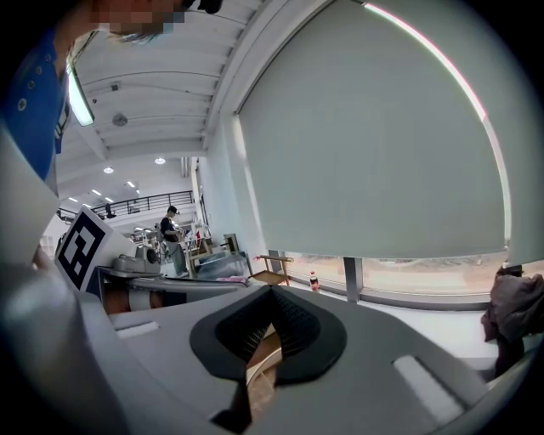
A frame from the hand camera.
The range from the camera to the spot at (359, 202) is 58.1 centimetres.
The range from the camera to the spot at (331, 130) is 60.0 centimetres.
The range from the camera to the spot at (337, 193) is 66.9 centimetres.
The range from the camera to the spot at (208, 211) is 278.3 centimetres.
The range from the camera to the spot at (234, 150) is 140.0 centimetres.
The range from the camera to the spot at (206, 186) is 254.2 centimetres.
